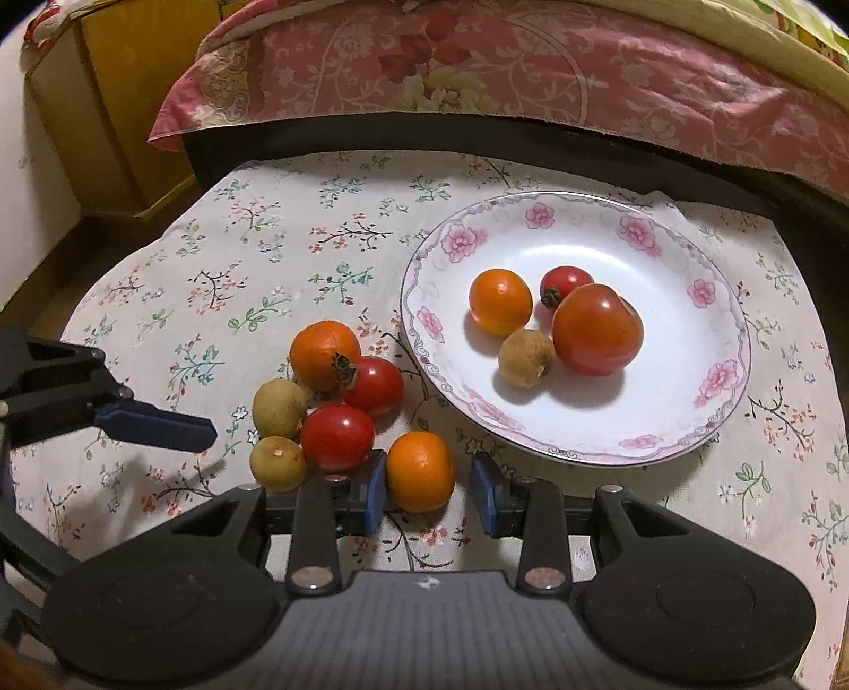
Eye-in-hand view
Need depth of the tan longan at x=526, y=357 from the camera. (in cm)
Around 16.4 cm.

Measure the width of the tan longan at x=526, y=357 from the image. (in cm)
Around 2.3 cm.

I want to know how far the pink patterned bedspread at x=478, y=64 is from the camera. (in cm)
Around 24.6 cm.

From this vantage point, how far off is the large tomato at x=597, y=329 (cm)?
Around 15.6 cm.

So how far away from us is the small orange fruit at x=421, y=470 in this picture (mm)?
Around 143 mm.

